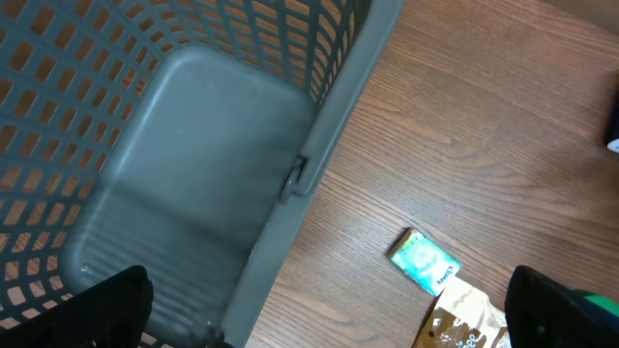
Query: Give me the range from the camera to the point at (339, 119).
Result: ~6.3 inches.
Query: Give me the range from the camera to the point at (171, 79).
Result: ~17.1 inches.
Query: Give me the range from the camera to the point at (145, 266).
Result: ~16.0 inches.
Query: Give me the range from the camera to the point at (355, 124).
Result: ~17.6 inches.
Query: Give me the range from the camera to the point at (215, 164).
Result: ~16.6 inches.
